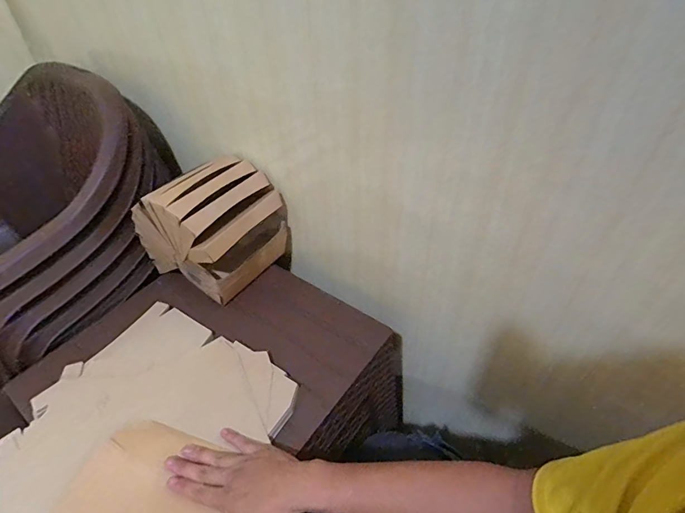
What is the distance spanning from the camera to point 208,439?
21.12 inches

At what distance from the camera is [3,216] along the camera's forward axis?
954 mm

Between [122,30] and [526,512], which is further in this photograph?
[122,30]

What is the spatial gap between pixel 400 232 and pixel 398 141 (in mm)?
147

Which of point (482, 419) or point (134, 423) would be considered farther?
point (482, 419)

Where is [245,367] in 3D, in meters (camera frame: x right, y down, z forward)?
(-0.149, 0.171, 0.617)

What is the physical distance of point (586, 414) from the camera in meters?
0.629

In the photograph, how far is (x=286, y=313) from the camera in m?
0.693

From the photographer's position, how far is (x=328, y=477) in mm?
442

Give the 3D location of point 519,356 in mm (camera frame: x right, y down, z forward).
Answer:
(278, 158, 629)

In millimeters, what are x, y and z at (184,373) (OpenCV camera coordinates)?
(-243, 180, 616)

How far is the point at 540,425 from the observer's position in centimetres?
70.4

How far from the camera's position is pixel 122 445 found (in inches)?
20.73

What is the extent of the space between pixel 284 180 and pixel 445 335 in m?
0.397

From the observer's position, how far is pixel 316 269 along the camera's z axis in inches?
31.88

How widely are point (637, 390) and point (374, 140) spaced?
19.66 inches

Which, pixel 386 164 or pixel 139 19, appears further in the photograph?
pixel 139 19

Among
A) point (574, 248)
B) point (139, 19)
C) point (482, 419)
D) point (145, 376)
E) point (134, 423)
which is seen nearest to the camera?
point (574, 248)

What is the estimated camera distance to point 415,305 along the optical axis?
2.292 feet

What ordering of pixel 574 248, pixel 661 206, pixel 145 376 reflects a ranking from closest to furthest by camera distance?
pixel 661 206, pixel 574 248, pixel 145 376

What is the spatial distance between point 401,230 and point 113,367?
0.499 meters

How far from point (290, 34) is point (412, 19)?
0.598 feet

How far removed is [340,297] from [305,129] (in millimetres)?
347
